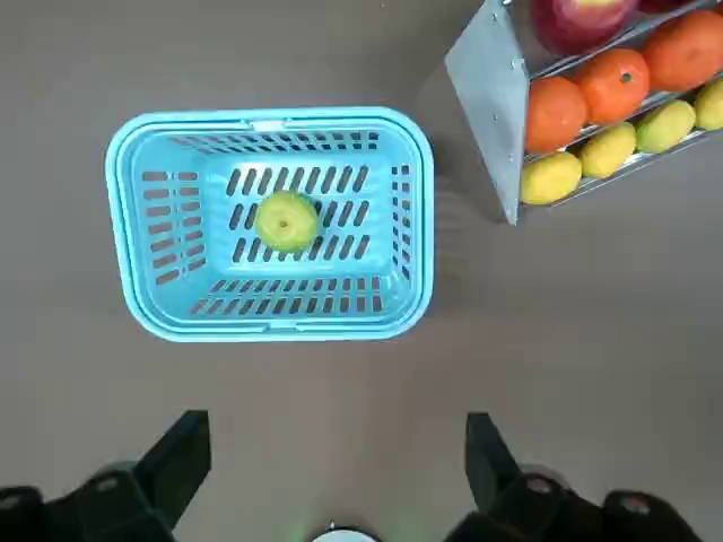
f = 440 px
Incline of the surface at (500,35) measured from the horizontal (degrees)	89
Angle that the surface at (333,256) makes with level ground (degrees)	1
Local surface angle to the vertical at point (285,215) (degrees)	81
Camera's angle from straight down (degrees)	12
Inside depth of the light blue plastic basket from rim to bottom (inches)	7.1
